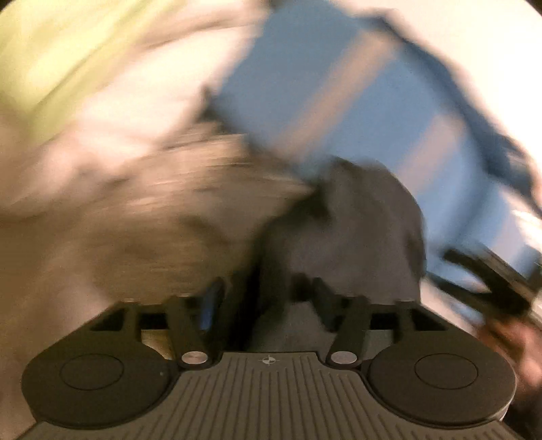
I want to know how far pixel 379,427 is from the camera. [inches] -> 1.4 in.
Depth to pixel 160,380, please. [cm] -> 4.8 cm.
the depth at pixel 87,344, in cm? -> 5.4 cm.
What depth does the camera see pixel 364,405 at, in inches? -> 1.6 in.
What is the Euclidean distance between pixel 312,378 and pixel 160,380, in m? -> 0.036 m.
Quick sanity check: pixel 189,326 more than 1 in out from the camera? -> Yes.
